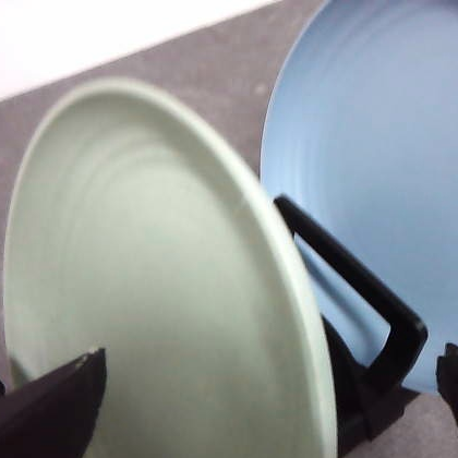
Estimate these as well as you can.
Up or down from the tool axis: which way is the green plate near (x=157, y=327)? down
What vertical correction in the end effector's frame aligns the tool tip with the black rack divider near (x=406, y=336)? down 3.7 cm
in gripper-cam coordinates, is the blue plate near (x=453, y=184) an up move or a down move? up
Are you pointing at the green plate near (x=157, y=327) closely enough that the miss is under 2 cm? nope
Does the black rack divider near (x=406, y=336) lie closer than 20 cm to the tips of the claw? yep
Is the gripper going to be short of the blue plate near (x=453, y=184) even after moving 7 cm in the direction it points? yep
